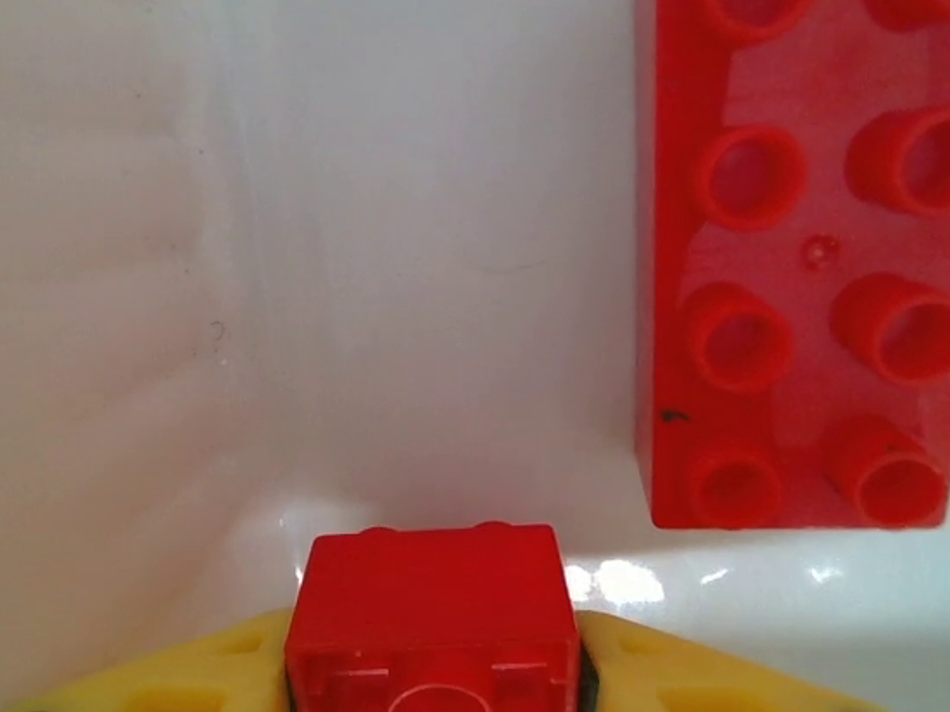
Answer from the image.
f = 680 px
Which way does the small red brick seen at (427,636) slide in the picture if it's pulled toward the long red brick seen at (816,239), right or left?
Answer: Right
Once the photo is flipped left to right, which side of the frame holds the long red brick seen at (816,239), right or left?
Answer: Left
